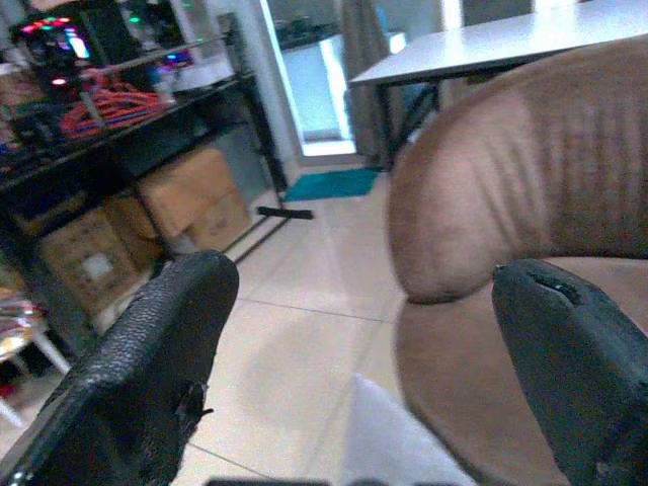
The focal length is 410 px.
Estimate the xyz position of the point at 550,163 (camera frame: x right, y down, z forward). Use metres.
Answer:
(0.415, -0.149, 0.776)

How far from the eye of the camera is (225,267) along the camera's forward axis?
0.096m

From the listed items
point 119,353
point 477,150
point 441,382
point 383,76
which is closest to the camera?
point 119,353

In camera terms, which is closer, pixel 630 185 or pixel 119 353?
pixel 119 353

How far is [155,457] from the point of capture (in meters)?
0.066

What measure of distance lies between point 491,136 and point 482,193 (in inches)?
4.41

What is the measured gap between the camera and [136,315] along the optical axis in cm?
6.6

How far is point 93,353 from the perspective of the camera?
0.060 meters

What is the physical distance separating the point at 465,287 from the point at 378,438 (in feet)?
1.057

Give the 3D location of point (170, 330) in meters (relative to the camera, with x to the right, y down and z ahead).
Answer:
(-0.026, 0.014, 0.067)

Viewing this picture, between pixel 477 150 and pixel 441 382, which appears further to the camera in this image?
pixel 477 150

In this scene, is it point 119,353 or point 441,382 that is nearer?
point 119,353

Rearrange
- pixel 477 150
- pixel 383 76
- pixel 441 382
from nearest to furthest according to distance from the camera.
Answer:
pixel 441 382 → pixel 477 150 → pixel 383 76

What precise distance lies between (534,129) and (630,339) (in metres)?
0.822

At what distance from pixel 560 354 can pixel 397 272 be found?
723mm

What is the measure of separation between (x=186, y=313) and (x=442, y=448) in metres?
0.635

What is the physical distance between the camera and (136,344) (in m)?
0.062

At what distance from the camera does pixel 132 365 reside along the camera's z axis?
0.060 m

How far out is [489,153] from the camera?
771 millimetres

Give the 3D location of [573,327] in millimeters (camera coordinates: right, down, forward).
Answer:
(42, 15, 71)

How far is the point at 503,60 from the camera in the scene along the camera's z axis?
36.00 inches

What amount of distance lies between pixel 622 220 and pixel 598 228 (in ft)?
0.127

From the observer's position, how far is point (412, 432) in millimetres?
620
